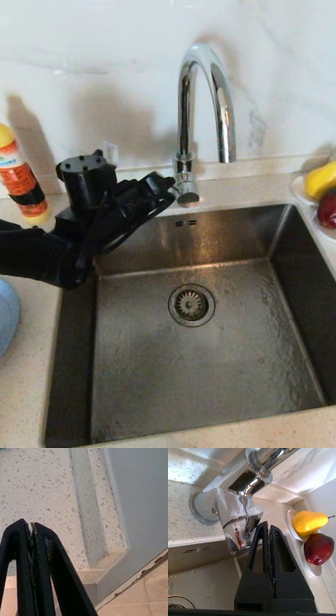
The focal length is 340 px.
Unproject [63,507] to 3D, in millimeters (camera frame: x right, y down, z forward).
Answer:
(-21, -23, 319)

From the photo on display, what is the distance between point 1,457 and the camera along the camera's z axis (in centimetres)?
32.5

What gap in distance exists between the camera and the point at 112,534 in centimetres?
29.5

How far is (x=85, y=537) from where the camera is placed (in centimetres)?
31.1

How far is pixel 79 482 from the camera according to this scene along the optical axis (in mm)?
327

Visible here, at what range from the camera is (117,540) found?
295mm

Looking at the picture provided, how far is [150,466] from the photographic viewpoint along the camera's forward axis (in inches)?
10.38

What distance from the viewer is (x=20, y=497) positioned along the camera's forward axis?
0.311 metres

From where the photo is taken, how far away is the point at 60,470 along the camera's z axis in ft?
1.100

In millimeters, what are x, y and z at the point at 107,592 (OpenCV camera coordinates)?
(20, 57, 324)

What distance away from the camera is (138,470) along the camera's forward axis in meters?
0.278
